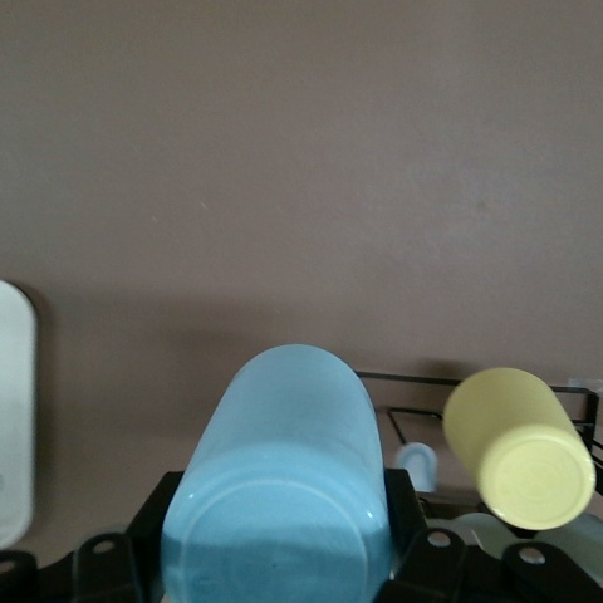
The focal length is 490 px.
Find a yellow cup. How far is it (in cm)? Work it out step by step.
Location: (508, 427)
Edges: (473, 477), (568, 419)
Size in the image = √((568 - 473)² + (477 - 419)²) = 111 px
Actual size ≈ 5.9 cm
Depth = focal length · actual size / size in the image = 490 · 5.9 / 111 = 26.0 cm
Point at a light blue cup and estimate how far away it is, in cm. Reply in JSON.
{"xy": [277, 518], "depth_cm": 11.3}
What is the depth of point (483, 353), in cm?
40.2
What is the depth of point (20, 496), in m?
0.397
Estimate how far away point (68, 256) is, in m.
0.380
